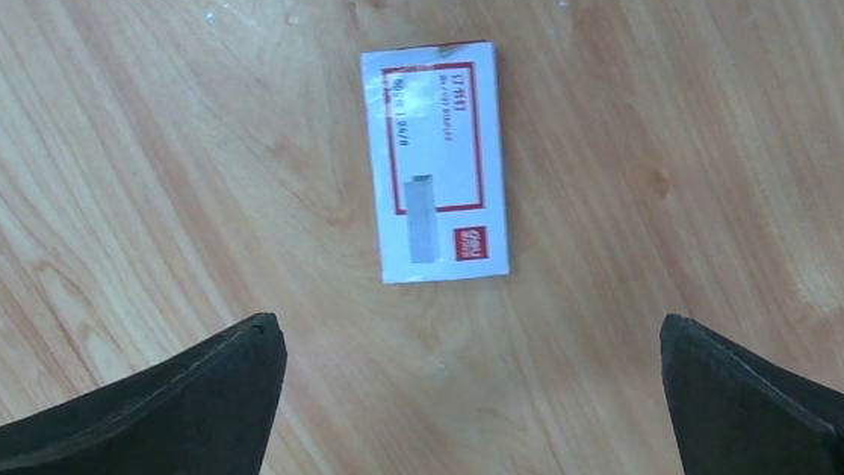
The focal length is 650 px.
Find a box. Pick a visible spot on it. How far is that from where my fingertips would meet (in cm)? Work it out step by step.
Where the fingertips would meet: at (448, 332), depth ≈ 14.9 cm
Box: at (430, 83), depth ≈ 18.7 cm
Ahead = object depth - fingertip depth = 18.7 - 14.9 = 3.8 cm
Right of the fingertips ≈ -0.7 cm
Down from the fingertips ≈ -6.7 cm
Straight-line distance = √(ahead² + right² + down²) = √(3.8² + (-0.7)² + (-6.7)²) = 7.7 cm
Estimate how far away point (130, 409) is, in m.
0.09
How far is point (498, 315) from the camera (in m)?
0.21
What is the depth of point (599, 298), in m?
0.21
